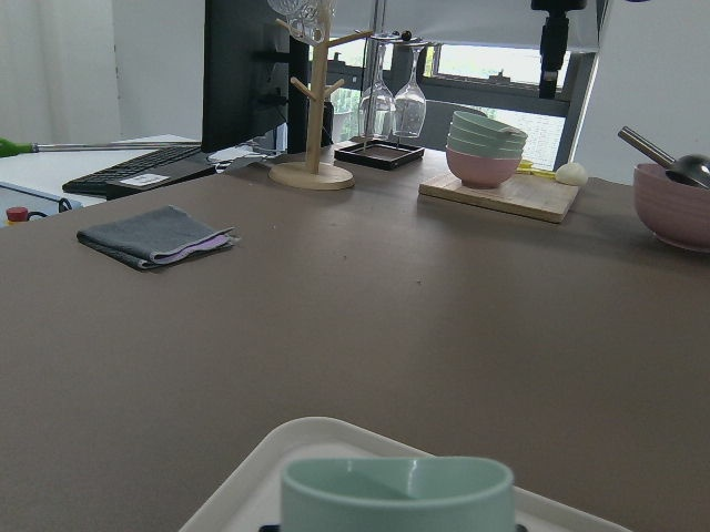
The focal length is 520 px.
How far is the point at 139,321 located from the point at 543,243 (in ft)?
1.71

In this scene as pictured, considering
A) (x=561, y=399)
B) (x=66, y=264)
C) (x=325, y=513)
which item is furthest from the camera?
(x=66, y=264)

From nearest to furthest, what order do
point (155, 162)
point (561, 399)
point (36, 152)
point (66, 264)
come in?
1. point (561, 399)
2. point (66, 264)
3. point (155, 162)
4. point (36, 152)

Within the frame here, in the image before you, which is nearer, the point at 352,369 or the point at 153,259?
the point at 352,369

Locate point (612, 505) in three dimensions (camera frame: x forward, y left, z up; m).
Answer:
(0.289, -0.145, -0.134)

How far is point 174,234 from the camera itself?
57.6 cm

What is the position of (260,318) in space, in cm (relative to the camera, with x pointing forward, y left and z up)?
(44.6, 8.3, -4.3)

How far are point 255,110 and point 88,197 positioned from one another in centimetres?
37.6

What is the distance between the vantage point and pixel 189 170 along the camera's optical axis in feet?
3.35

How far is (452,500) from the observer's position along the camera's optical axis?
14.9cm

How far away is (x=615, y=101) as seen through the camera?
7.381 ft

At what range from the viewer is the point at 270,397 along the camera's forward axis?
35.0 centimetres

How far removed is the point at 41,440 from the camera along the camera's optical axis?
0.966 feet

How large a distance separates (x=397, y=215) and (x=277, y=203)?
0.580ft

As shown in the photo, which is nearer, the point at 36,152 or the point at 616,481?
the point at 616,481

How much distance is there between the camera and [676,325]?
0.51m

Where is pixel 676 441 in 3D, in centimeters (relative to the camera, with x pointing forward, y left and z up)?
(34.6, -21.6, -11.7)

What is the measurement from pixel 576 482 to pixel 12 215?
0.81 meters

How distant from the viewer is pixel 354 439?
307 millimetres

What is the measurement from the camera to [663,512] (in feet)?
0.95

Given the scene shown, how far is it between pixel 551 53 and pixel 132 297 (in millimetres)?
611

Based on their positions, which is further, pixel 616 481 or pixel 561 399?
pixel 561 399

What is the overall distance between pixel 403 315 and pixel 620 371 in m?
0.19
